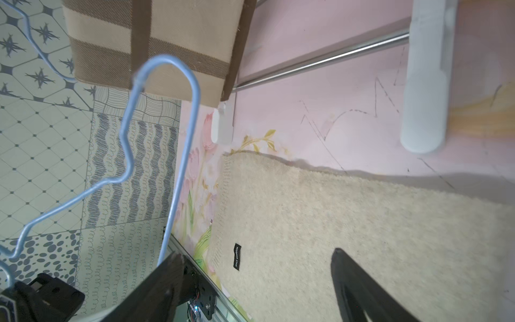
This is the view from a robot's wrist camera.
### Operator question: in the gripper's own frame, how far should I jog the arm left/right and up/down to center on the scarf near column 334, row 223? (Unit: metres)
Go 0.107 metres to the right and 0.098 metres down.

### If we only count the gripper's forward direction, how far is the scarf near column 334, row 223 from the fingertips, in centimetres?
Roughly 12.2 centimetres.

